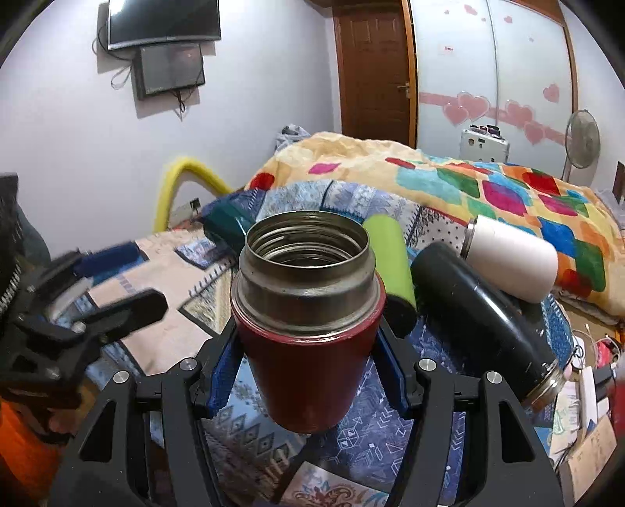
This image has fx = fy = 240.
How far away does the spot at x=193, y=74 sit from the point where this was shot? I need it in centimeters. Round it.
90 cm
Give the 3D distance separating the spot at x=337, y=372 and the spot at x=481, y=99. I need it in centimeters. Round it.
217 cm
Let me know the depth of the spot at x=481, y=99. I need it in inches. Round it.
47 in
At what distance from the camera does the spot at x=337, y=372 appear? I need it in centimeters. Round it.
9 cm
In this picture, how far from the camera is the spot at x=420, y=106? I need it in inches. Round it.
60 in
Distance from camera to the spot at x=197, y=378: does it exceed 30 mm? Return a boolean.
true
